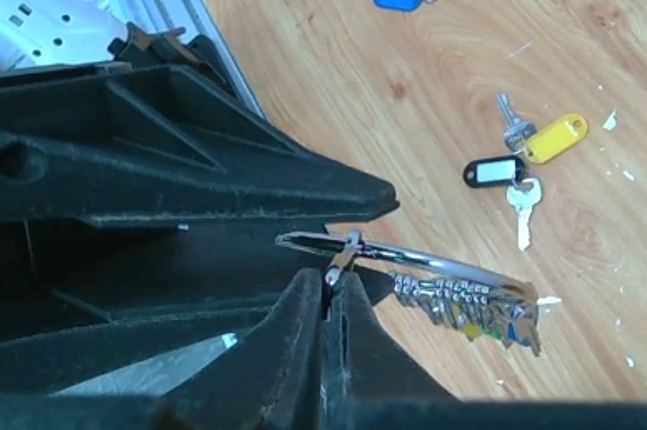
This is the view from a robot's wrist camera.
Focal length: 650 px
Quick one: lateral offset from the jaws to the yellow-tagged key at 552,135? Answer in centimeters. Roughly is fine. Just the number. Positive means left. -15
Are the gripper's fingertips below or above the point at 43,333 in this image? above
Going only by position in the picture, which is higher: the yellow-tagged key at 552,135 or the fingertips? the yellow-tagged key at 552,135
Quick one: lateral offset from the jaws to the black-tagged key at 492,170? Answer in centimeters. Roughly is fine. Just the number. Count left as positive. -11
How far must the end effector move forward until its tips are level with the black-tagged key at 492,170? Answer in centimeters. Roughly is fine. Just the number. 25
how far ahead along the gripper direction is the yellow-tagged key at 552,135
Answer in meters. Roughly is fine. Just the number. 0.26
